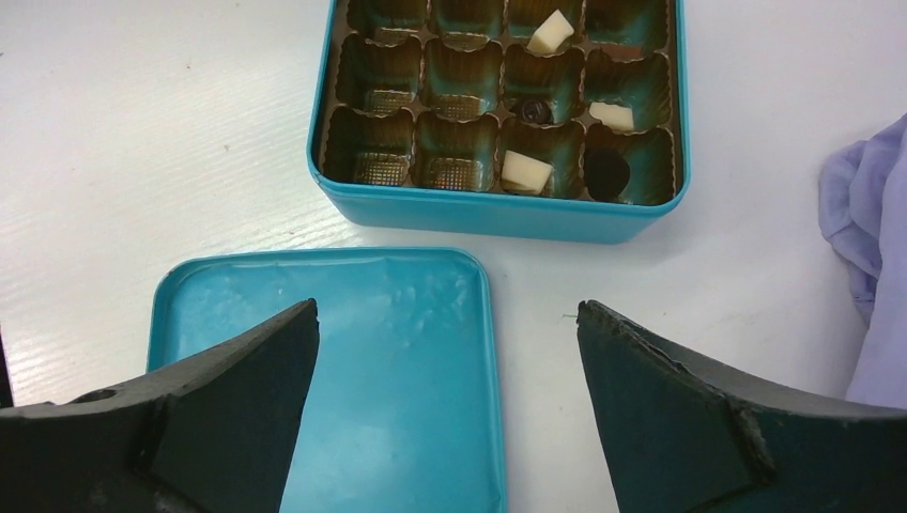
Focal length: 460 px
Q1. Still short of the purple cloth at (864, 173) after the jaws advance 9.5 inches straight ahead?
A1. nope

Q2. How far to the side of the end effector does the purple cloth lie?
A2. right: 8.8 inches

